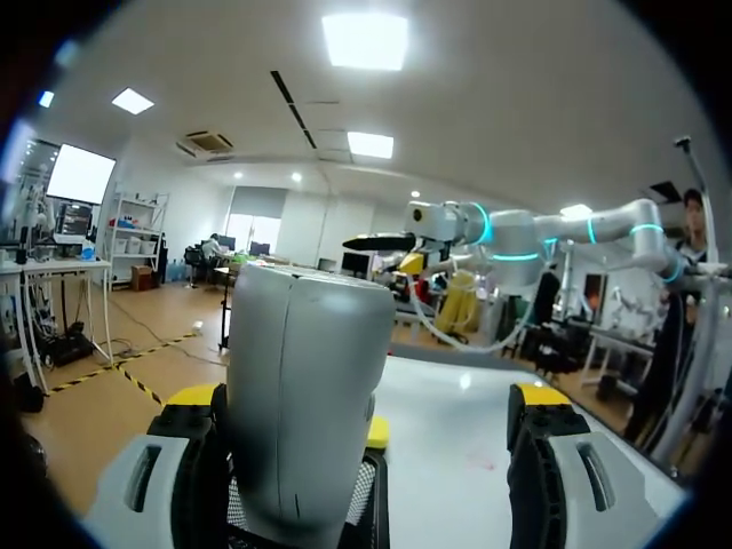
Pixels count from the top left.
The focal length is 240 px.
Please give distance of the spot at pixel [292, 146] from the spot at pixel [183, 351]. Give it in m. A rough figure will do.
3.2

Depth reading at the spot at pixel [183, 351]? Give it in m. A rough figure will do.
1.6

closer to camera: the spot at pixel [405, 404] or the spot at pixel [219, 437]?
spot at pixel [219, 437]

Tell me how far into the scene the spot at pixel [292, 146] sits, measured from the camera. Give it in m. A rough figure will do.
3.2

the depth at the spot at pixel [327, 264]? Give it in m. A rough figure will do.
4.6

